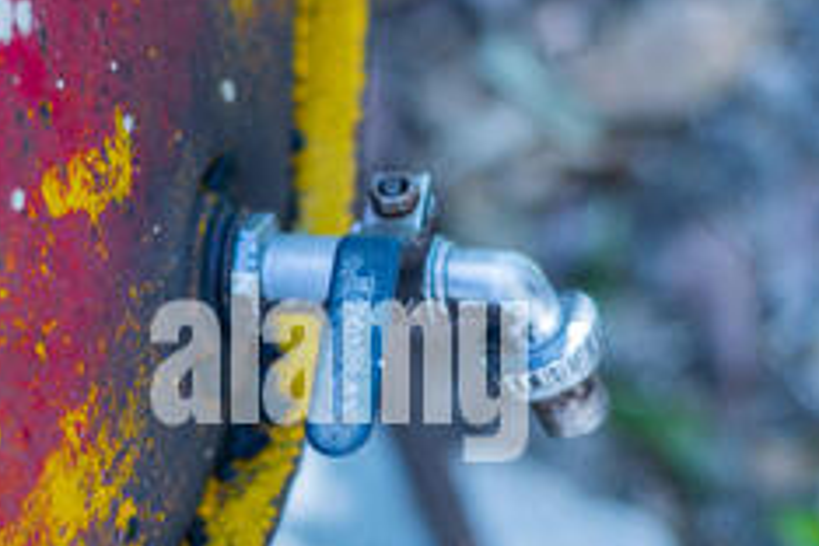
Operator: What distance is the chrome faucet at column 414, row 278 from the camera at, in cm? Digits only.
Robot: 60.0
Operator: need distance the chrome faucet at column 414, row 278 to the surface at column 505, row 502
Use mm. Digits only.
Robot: 370
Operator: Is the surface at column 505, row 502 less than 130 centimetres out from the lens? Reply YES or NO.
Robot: YES
